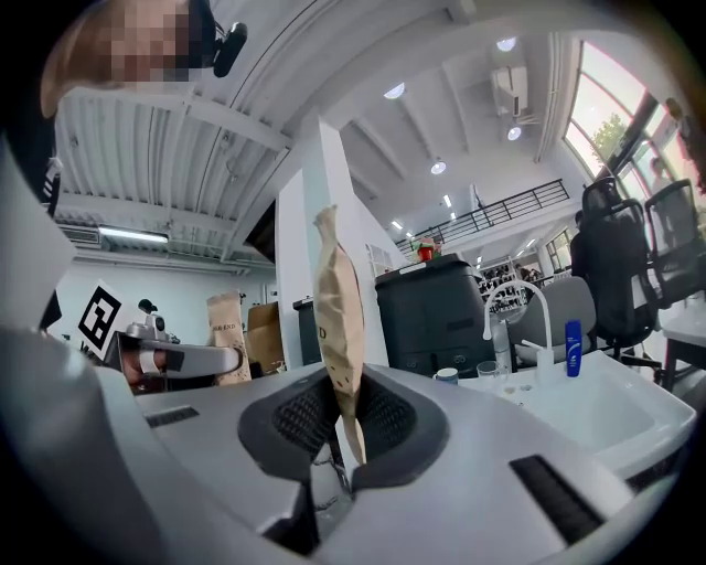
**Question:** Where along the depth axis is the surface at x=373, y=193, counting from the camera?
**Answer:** approx. 19.7 feet

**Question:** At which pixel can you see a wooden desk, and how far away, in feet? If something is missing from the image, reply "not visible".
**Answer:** not visible

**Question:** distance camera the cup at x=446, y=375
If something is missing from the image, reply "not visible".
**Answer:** approx. 1.6 feet

